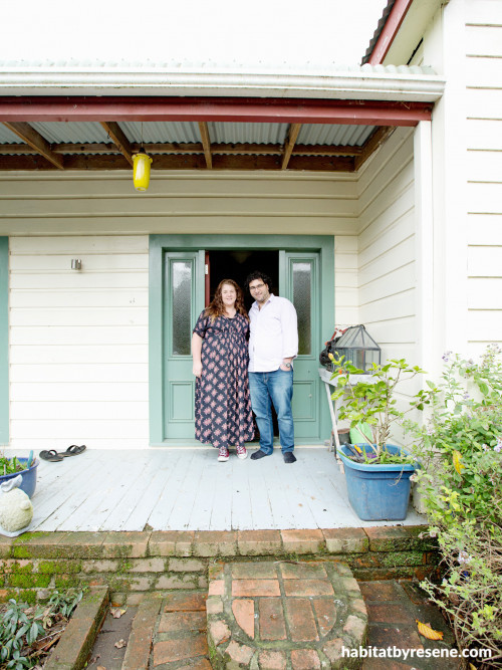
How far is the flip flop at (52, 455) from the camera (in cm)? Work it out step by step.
Opposite edges: (39, 456), (63, 456)
True span ≈ 21.2 cm
Span in pixels = 63 - 39 = 24 px
Focal length ≈ 350 px
Depth = focal length × true span / span in pixels = 350 × 21.2 / 24 = 309.2 cm
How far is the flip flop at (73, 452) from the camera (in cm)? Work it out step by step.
Opposite edges: (58, 454), (86, 447)
True span ≈ 26.0 cm
Span in pixels = √((86 - 58)² + (454 - 447)²) = 29 px
Depth = focal length × true span / span in pixels = 350 × 26.0 / 29 = 313.8 cm
